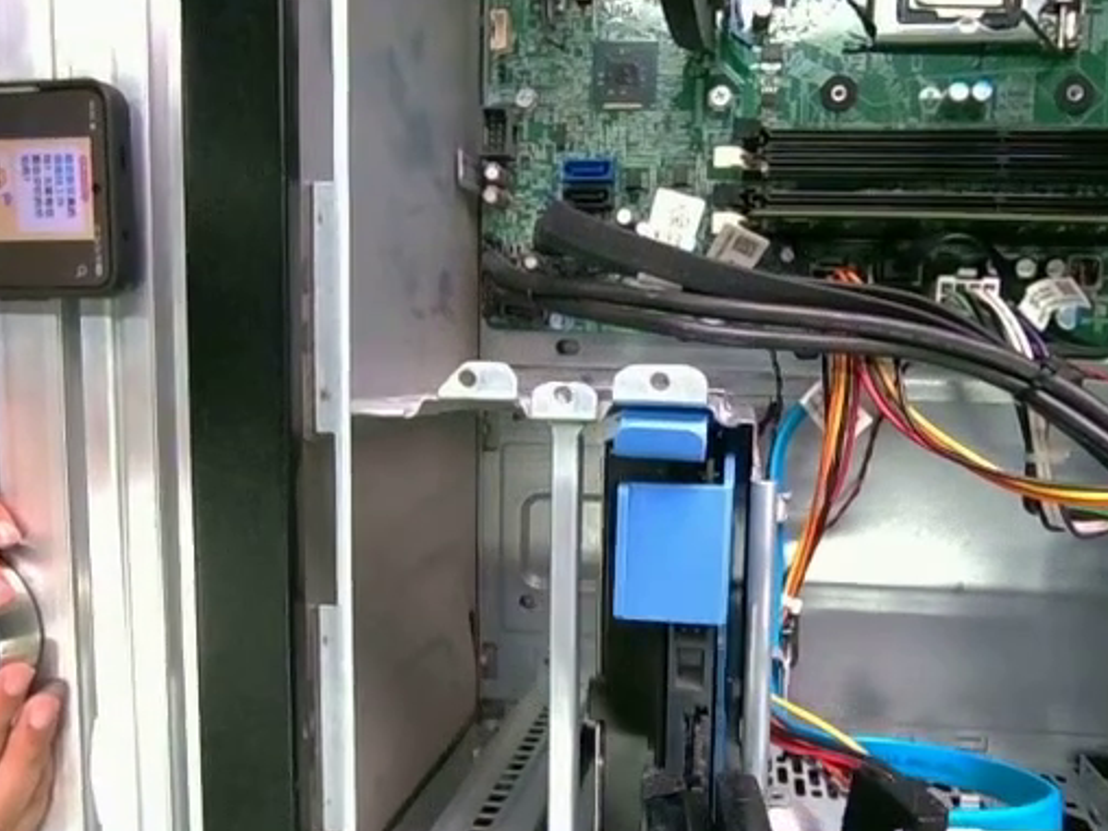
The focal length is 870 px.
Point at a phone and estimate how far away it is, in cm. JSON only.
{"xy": [44, 227], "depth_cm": 32.3}
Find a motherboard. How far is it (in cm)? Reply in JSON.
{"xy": [906, 101], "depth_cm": 28.1}
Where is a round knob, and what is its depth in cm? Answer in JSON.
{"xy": [5, 635], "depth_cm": 35.4}
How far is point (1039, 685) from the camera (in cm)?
31.0
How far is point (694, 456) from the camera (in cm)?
15.6
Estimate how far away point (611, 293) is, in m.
0.231
